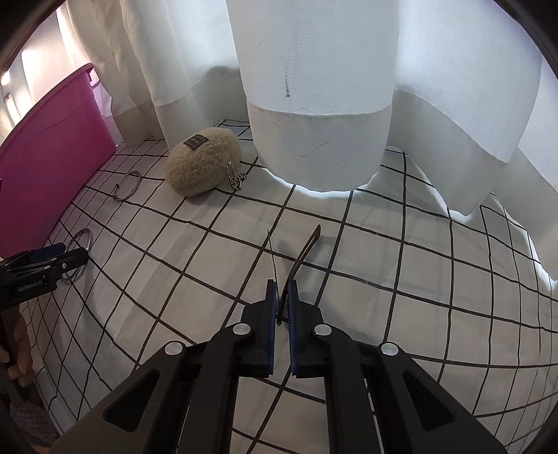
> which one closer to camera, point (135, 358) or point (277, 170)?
Point (135, 358)
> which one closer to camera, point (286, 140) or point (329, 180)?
Point (286, 140)
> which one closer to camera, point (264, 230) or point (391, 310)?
Point (391, 310)
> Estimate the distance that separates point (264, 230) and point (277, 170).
0.055 meters
